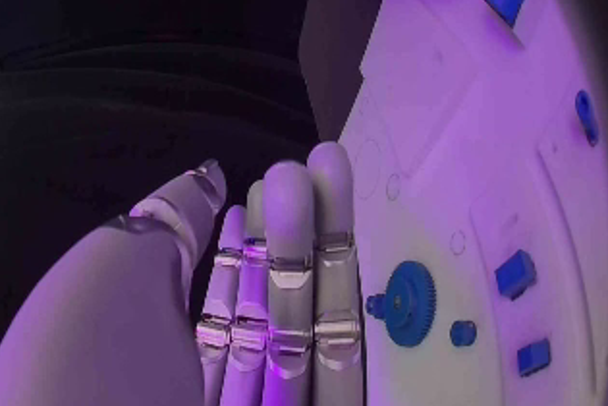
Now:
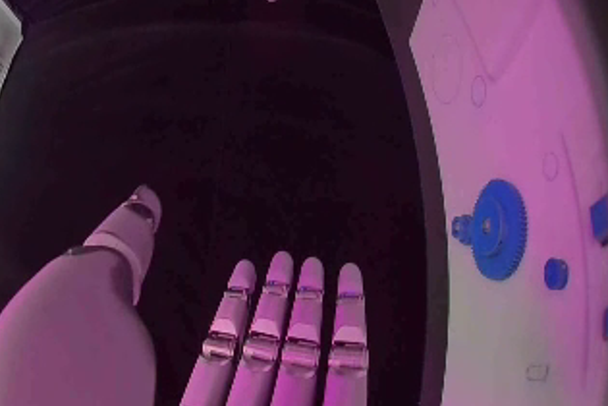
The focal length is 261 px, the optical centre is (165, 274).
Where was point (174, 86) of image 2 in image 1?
[124, 163]
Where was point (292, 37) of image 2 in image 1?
[236, 132]
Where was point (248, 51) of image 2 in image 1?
[194, 140]
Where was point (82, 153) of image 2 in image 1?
[28, 212]
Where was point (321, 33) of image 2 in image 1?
[263, 131]
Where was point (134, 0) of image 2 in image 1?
[97, 74]
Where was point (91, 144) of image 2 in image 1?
[38, 205]
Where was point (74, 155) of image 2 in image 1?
[20, 213]
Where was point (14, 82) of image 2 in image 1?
out of view
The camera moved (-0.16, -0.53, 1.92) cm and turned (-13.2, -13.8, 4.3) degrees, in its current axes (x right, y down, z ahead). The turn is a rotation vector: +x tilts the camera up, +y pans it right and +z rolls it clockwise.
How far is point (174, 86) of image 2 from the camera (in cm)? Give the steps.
Match in image 1: (124, 163)
Lens distortion: too large to triangulate
Depth ≈ 66.6 cm
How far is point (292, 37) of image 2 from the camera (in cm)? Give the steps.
Match in image 1: (236, 132)
Lens distortion: too large to triangulate
Depth ≈ 55.7 cm
